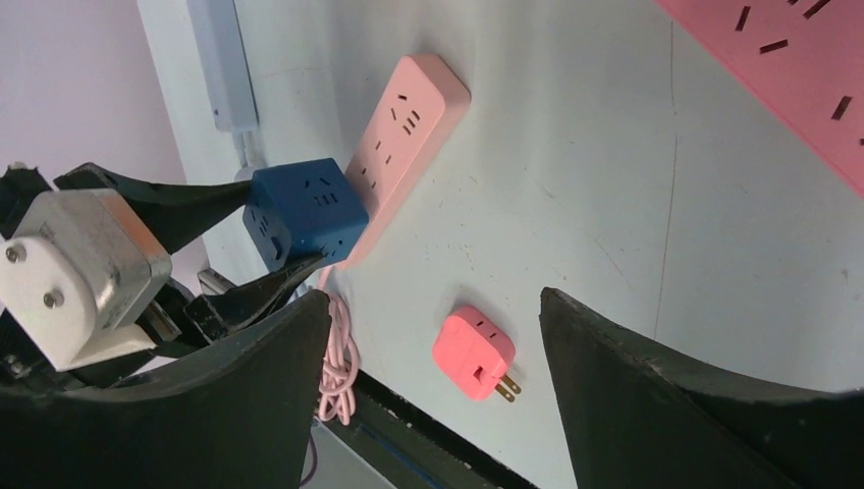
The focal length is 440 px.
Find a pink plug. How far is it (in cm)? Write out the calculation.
Pixel: (472, 350)
Endpoints: (444, 324), (515, 394)
Apparent size = √((515 - 444)² + (394 - 324)²) = 100 px
Actual size ≈ 7.4 cm
Distance = focal length · actual size / apparent size = 440 · 7.4 / 100 = 32.6 cm
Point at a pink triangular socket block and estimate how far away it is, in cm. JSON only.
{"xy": [787, 43], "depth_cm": 13.8}
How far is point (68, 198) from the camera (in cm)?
14.4
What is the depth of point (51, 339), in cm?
14.5
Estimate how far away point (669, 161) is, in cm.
20.3
